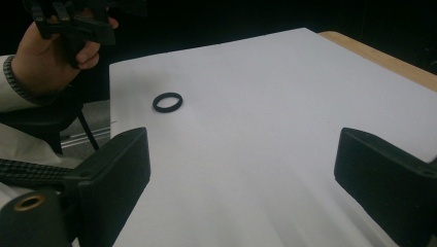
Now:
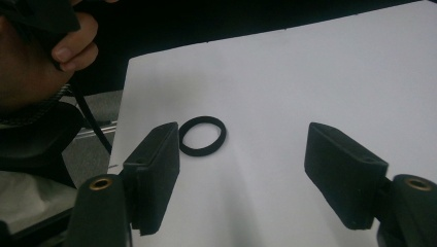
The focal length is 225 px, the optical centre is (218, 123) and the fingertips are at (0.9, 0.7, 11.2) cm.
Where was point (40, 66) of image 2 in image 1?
[63, 65]
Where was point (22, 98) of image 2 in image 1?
[47, 86]
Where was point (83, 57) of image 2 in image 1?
[92, 60]
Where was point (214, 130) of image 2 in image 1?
[176, 100]
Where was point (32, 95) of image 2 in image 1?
[53, 84]
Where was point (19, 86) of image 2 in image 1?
[49, 78]
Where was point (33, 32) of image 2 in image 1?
[64, 42]
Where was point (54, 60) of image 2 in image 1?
[76, 61]
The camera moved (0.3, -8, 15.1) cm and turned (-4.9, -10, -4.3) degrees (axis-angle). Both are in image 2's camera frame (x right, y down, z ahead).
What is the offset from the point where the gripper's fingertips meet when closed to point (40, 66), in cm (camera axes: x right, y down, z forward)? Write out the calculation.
In image 1: (63, 65)
Lens distortion: small
Corrected for the turn = (63, 65) rotated by (4.9, 10, 4.3) degrees = (117, 41)
Disparity in x = 117 − 40 = 77 px
Pixels from centre = 117 − 218 = -101 px
Depth = (focal length × move right − pixels from centre × move ahead) / disparity = (225 × 0.3 − (-101) × 15.1) / 77 = (67.5 − (-1525.1)) / 77 = 1592.6 / 77 = 20.7 cm
Right of the camera = (x − centre x) × depth / focal length = (40 − 218) × 20.7 / 225 = -16.4 cm
Down from the camera = (y − centre y) × depth / focal length = (66 − 123) × 20.7 / 225 = -5.2 cm
From the fingertips = (right, down, depth) − fingertips = (-16.4, -5.2, 20.7) − (0.9, 0.7, 11.2) = (-17.3, -5.9, 9.5) cm
Between the fingers? no
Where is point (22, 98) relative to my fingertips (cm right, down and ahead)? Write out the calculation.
In image 1: (47, 86)
Lens distortion: small
Corrected for the turn = (47, 86) rotated by (4.9, 10, 4.3) degrees = (103, 61)
Disparity in x = 103 − 22 = 81 px
Pixels from centre = 103 − 218 = -115 px
Depth = (focal length × move right − pixels from centre × move ahead) / disparity = (225 × 0.3 − (-115) × 15.1) / 81 = (67.5 − (-1736.5)) / 81 = 1804 / 81 = 22.3 cm
Right of the camera ≈ -19.7 cm
Down from the camera ≈ -2.5 cm
From the fingertips = (right, down, depth) − fingertips = (-19.7, -2.5, 22.3) − (0.9, 0.7, 11.2) = (-20.6, -3.2, 11.1) cm
Between the fingers? no
